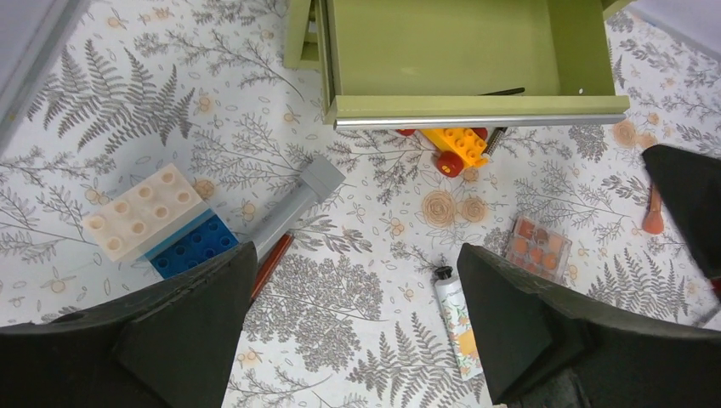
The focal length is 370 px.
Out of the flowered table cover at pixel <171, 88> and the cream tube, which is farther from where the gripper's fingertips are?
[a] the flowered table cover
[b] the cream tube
a
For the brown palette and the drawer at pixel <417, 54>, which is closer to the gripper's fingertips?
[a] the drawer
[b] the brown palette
a
